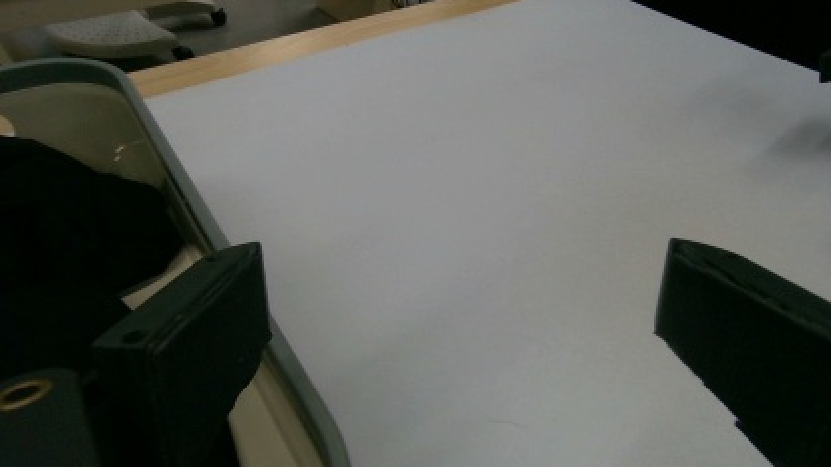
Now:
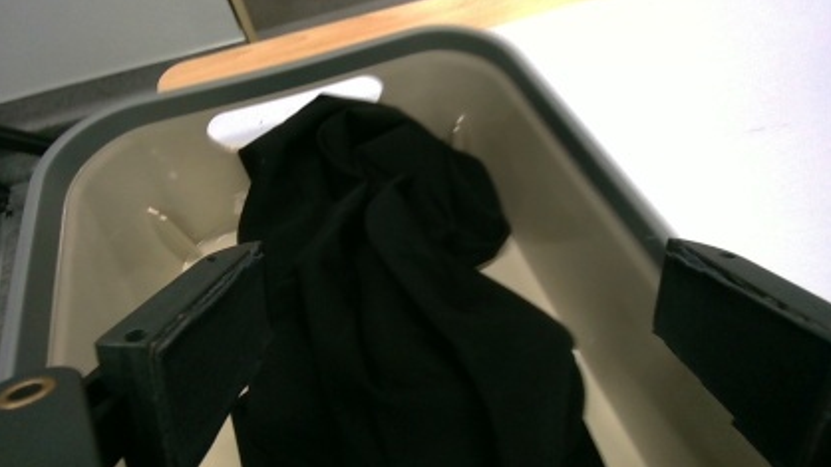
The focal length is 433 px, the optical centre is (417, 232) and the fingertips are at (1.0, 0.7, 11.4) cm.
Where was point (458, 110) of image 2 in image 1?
[112, 139]
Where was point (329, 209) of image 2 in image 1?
out of view
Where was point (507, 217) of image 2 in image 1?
[179, 232]
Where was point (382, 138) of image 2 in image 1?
[12, 167]
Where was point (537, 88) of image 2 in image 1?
[136, 108]
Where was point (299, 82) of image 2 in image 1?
out of view
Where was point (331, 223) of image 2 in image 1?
out of view
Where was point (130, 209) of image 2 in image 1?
out of view
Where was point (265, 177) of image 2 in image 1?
out of view
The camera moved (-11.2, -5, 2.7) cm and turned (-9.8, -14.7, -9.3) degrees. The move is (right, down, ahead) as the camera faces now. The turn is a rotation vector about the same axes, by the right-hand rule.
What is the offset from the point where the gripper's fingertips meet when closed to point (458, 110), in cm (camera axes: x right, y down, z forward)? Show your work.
Same point in image 1: (112, 139)
Lens distortion: small
With the camera's turn undone = (112, 139) rotated by (9.8, 14.7, 9.3) degrees = (266, 38)
Parallax in x = 266 - 458 = -192 px
Pixels from centre = 266 - 417 = -151 px
Depth = (focal length * move right - pixels from centre * move ahead) / parallax = (433 * (-11.2) - (-151) * 2.7) / (-192) = (-4849.6 - (-407.7)) / (-192) = -4441.9 / (-192) = 23.1 cm
Right of the camera = (x - centre x) * depth / focal length = (458 - 417) * 23.1 / 433 = 2.2 cm
Down from the camera = (y - centre y) * depth / focal length = (110 - 232) * 23.1 / 433 = -6.5 cm
From the fingertips = (right, down, depth) - fingertips = (2.2, -6.5, 23.1) - (1.0, 0.7, 11.4) = (1.2, -7.2, 11.7) cm
Would closing now pinch that exact spot? no
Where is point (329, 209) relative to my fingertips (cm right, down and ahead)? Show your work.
Same point in image 1: out of view, so can't triangulate
Depth by eye ≈ 19.7 cm
Right of the camera = (x - centre x) * depth / focal length = (329 - 417) * 19.7 / 433 = -4.0 cm
Down from the camera = (y - centre y) * depth / focal length = (209 - 232) * 19.7 / 433 = -1.0 cm
From the fingertips = (right, down, depth) - fingertips = (-4.0, -1.0, 19.7) - (1.0, 0.7, 11.4) = (-5.0, -1.7, 8.3) cm
Would closing now pinch that exact spot? no
